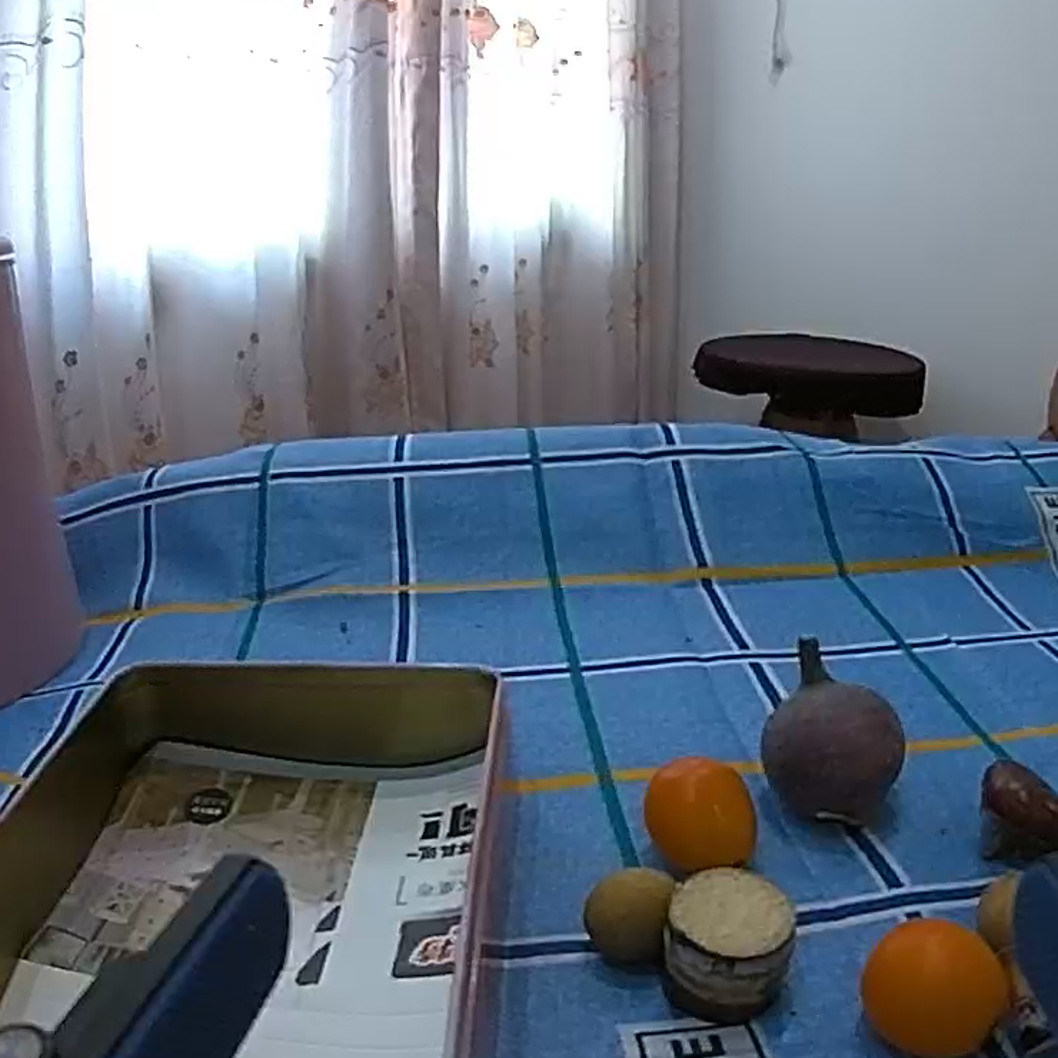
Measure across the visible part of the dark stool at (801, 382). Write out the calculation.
Real size ≈ 59.3 cm
Endpoints: (694, 366), (923, 401)
Size in pixels = √((923 − 694)² + (401 − 366)²) = 232 px
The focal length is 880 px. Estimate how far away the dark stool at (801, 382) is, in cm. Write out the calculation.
Distance from the camera = focal length × real size ÷ size in pixels = 880 × 59.3 ÷ 232 = 224.9 cm
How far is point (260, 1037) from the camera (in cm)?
19.8
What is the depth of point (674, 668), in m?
0.384
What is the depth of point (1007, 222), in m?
2.214
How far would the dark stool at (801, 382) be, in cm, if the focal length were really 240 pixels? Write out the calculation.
Distance from the camera = focal length × real size ÷ size in pixels = 240 × 59.3 ÷ 232 = 61.3 cm
